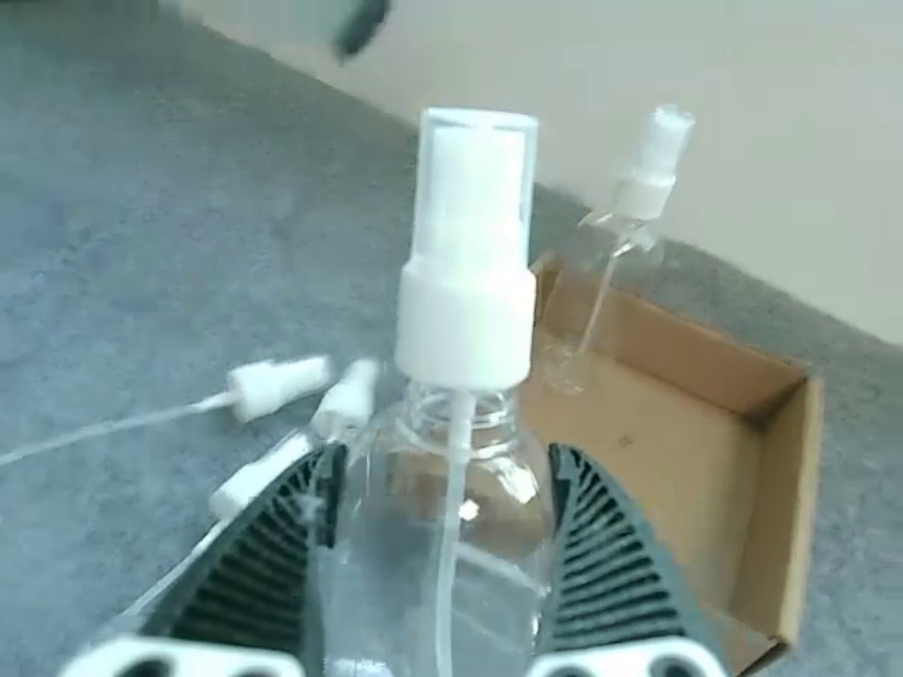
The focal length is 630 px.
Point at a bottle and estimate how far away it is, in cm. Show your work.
Pixel: (613, 253)
Opposite edges: (548, 382), (683, 111)
Size in the image = √((683 - 548)² + (382 - 111)²) = 303 px
Real size ≈ 14.8 cm
Distance from the camera = focal length · real size / size in the image = 630 · 14.8 / 303 = 30.8 cm
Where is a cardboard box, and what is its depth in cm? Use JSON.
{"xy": [703, 422], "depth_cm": 33.8}
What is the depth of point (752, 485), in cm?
30.7
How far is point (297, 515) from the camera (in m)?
0.099
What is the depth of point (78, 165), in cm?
41.0
